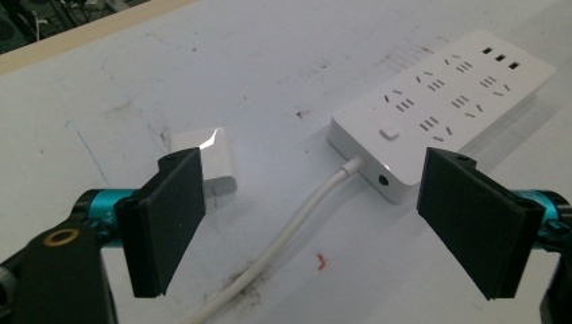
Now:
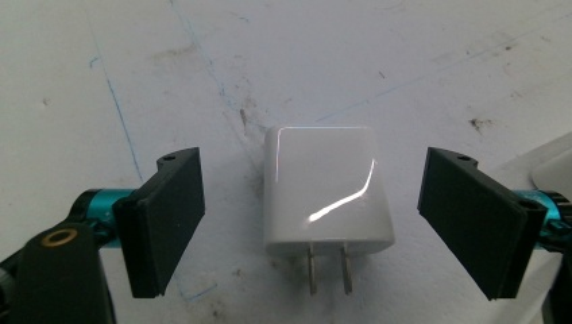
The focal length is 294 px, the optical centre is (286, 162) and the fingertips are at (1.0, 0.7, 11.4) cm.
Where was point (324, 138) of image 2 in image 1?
[198, 137]
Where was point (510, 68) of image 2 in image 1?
[324, 78]
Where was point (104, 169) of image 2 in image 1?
[84, 182]
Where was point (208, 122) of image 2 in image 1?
[142, 144]
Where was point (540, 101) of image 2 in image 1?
[339, 95]
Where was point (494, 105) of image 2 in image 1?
[312, 102]
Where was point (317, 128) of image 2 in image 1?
[194, 133]
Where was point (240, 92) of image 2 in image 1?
[160, 124]
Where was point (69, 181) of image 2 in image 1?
[64, 196]
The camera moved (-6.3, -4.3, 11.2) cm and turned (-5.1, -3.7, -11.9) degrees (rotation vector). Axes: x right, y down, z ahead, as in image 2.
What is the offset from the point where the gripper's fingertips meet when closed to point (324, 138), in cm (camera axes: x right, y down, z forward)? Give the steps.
Match in image 1: (198, 137)
Lens distortion: small
Corrected for the turn = (198, 137) rotated by (5.1, 3.7, 11.9) degrees = (227, 95)
Shift in x = 227 - 324 = -97 px
Pixels from centre = 227 - 286 = -59 px
Depth = (focal length * move right - pixels from centre * move ahead) / shift = (294 * (-6.3) - (-59) * 11.2) / (-97) = (-1852.2 - (-660.8)) / (-97) = -1191.4 / (-97) = 12.3 cm
Right of the camera = (x - centre x) * depth / focal length = (324 - 286) * 12.3 / 294 = 1.6 cm
Down from the camera = (y - centre y) * depth / focal length = (138 - 162) * 12.3 / 294 = -1.0 cm
From the fingertips = (right, down, depth) - fingertips = (1.6, -1.0, 12.3) - (1.0, 0.7, 11.4) = (0.6, -1.7, 0.9) cm
Would closing now pinch that exact spot? maybe
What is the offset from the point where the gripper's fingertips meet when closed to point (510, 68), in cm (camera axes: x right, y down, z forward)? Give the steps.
Match in image 1: (324, 78)
Lens distortion: small
Corrected for the turn = (324, 78) rotated by (5.1, 3.7, 11.9) degrees = (365, 60)
Shift in x = 365 - 510 = -145 px
Pixels from centre = 365 - 286 = 79 px
Depth = (focal length * move right - pixels from centre * move ahead) / shift = (294 * (-6.3) - 79 * 11.2) / (-145) = (-1852.2 - 884.8) / (-145) = -2737 / (-145) = 18.9 cm
Right of the camera ~ 14.6 cm
Down from the camera ~ -6.1 cm
From the fingertips = (right, down, depth) - fingertips = (14.6, -6.1, 18.9) - (1.0, 0.7, 11.4) = (13.6, -6.8, 7.5) cm
Would closing now pinch that exact spot? no
